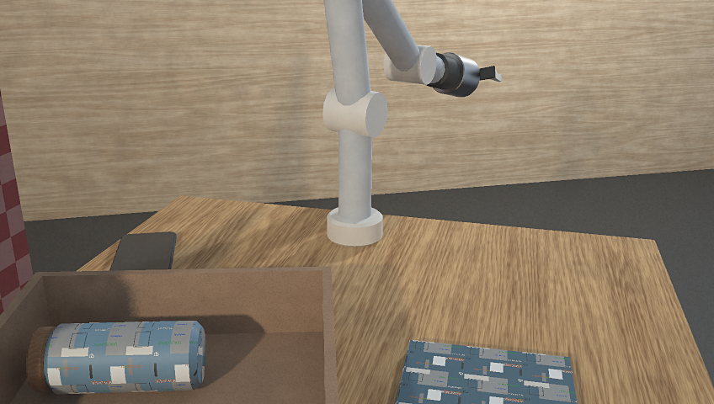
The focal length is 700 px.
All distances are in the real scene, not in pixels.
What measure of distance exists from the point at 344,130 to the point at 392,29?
0.17 metres

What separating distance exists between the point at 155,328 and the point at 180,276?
0.09 metres

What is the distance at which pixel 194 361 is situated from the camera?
615 millimetres

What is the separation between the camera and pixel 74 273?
70.4cm

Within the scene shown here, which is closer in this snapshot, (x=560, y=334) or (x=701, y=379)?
(x=701, y=379)

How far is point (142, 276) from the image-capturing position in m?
0.71

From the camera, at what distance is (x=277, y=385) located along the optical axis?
65.0 centimetres

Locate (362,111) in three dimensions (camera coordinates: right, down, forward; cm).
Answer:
(0.7, -11.4, 87.9)

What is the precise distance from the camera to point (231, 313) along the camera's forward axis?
72.7 centimetres

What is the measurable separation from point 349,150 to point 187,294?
1.001 feet

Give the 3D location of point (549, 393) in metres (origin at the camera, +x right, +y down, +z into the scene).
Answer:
(0.173, 0.172, 0.626)

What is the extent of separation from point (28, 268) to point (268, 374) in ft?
2.59

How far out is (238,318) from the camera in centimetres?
72.9

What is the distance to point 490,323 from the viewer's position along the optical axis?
764mm

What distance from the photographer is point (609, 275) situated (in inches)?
34.42

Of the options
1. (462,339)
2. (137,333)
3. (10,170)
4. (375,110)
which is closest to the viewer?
(137,333)

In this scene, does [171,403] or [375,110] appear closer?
[171,403]
